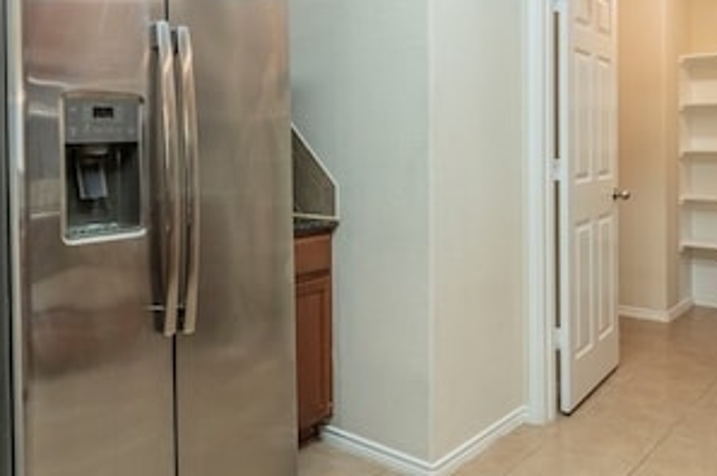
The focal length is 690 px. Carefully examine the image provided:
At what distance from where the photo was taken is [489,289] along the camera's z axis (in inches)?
116

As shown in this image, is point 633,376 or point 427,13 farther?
point 633,376

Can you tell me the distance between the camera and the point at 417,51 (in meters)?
2.49

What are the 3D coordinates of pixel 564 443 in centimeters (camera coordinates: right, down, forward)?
(83, 81, 301)

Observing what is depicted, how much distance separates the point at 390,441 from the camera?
9.14 feet

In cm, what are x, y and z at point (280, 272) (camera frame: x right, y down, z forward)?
(-26, 10, 231)

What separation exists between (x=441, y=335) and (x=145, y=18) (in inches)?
61.5

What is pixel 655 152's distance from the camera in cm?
492

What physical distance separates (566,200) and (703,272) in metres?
2.79

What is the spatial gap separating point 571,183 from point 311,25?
4.46ft

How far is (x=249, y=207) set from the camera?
2176 millimetres

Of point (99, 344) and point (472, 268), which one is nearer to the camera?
point (99, 344)

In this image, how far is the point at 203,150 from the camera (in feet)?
6.56

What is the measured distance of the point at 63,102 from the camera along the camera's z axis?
1635mm

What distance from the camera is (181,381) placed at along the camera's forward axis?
2.02 m

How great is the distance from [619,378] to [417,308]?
1.65 m

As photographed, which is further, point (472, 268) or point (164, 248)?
point (472, 268)

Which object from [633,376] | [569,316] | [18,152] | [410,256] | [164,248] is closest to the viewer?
[18,152]

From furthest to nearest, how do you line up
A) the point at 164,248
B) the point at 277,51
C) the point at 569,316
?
the point at 569,316
the point at 277,51
the point at 164,248

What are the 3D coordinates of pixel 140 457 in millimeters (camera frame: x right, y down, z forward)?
(-588, 578, 1938)

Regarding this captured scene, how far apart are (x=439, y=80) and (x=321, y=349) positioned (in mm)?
1167

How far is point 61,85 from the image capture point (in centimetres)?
162

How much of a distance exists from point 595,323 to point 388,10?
6.26ft
